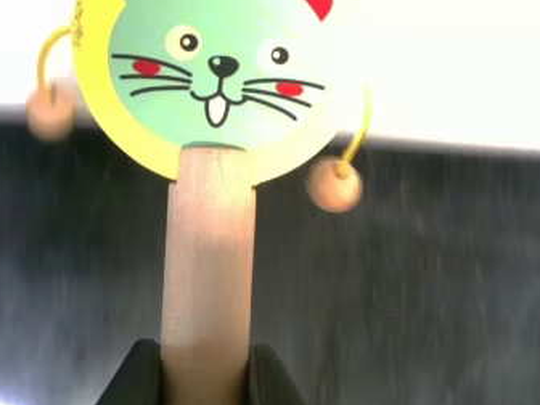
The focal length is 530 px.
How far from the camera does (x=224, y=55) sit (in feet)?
0.285

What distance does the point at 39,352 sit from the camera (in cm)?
20.7

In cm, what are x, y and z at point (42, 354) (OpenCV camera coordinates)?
(-9.3, 6.3, 20.7)

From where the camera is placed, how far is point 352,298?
0.866 feet

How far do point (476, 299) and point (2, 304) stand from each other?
23.2 centimetres

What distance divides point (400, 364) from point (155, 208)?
0.145m

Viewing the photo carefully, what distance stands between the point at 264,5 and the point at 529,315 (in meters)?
0.274

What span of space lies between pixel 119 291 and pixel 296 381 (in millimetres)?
94

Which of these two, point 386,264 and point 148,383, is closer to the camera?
point 148,383

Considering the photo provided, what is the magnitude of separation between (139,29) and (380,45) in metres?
0.114

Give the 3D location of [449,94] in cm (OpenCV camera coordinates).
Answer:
(6.0, -3.7, 18.8)

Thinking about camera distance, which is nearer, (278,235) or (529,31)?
(529,31)

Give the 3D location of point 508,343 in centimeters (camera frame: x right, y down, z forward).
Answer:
(12.4, 7.4, 29.7)

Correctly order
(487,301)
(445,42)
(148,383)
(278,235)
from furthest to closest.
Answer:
(487,301), (278,235), (445,42), (148,383)

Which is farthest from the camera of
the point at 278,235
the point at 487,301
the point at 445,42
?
the point at 487,301

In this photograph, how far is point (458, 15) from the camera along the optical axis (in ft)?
0.631

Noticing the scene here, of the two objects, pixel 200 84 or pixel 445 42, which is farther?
pixel 445 42

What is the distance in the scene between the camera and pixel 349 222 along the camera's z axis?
0.867ft

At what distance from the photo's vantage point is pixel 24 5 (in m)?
0.135

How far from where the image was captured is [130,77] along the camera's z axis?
3.40 inches

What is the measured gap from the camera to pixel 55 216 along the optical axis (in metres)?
0.212

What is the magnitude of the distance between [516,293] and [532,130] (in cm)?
13.0

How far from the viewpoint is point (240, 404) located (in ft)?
0.290
